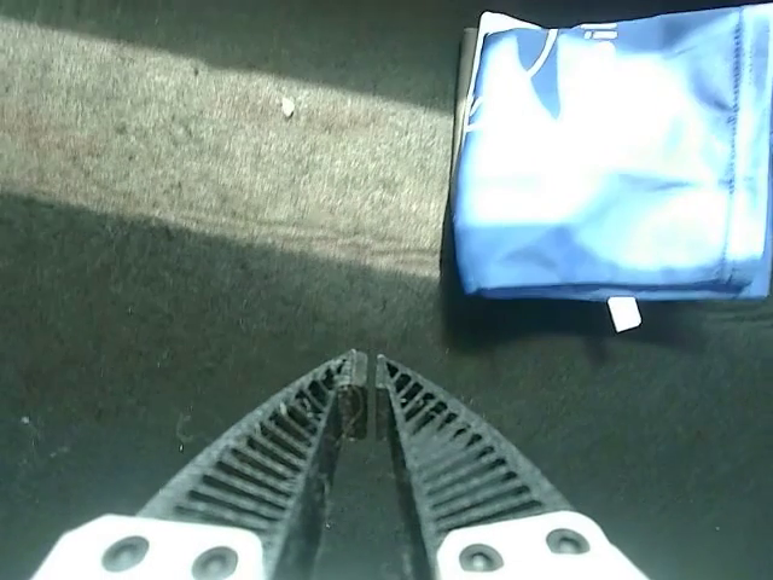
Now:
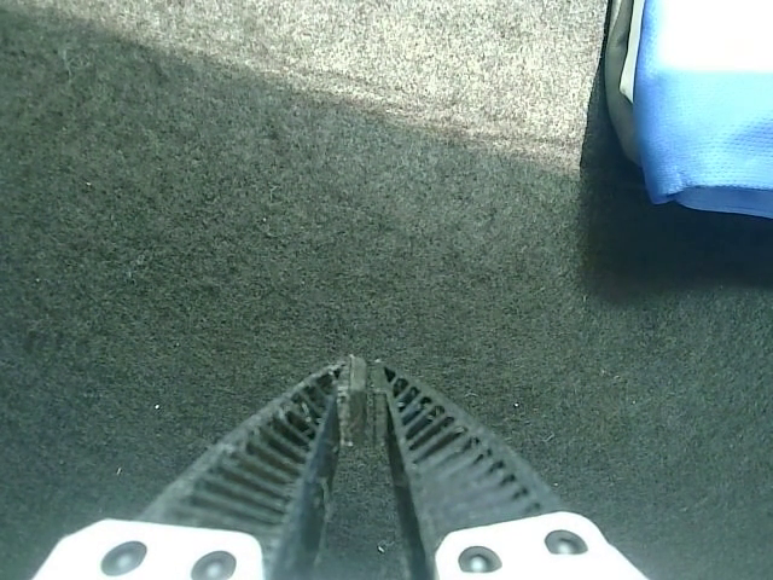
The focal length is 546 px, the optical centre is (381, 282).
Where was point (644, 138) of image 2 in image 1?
[456, 261]
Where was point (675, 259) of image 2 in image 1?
[505, 320]
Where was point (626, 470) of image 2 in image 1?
hidden
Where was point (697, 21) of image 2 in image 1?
[481, 192]
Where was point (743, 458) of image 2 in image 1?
[559, 446]
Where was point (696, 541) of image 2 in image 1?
hidden
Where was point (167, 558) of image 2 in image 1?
on the gripper
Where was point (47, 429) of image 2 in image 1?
[113, 464]
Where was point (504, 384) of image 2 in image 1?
hidden
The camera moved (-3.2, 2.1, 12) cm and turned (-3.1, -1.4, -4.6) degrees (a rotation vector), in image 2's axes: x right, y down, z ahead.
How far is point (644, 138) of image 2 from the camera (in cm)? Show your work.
Match in image 1: (456, 261)
Lens distortion: small
Without the rotation = (456, 261) rotated by (3.1, 1.4, 4.6) degrees = (473, 238)
Parallax in x = 473 - 644 = -171 px
Pixels from centre = 473 - 381 = 92 px
Depth = (focal length * move right - pixels from centre * move ahead) / parallax = (546 * (-3.2) - 92 * 12) / (-171) = (-1747.2 - 1104) / (-171) = -2851.2 / (-171) = 16.7 cm
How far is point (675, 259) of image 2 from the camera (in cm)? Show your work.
Match in image 1: (505, 320)
Lens distortion: small
Without the rotation = (505, 320) rotated by (3.1, 1.4, 4.6) degrees = (516, 301)
Parallax in x = 516 - 675 = -159 px
Pixels from centre = 516 - 381 = 135 px
Depth = (focal length * move right - pixels from centre * move ahead) / parallax = (546 * (-3.2) - 135 * 12) / (-159) = (-1747.2 - 1620) / (-159) = -3367.2 / (-159) = 21.2 cm
